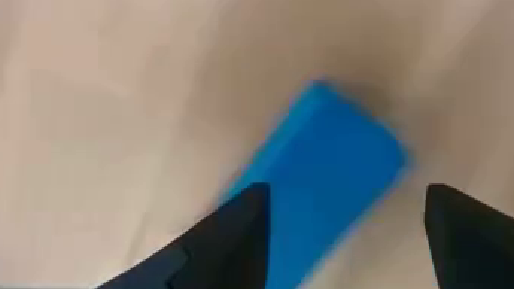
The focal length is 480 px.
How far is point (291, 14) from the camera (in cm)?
11.6
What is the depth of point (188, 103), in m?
0.125
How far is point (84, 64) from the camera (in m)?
0.122
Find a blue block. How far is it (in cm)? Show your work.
Pixel: (312, 189)
Opposite edges: (251, 160), (339, 241)
Size in the image = √((339 - 251)² + (241 - 160)²) = 120 px
Physical size ≈ 3.1 cm
Depth = focal length × physical size / size in the image = 480 × 3.1 / 120 = 12.4 cm
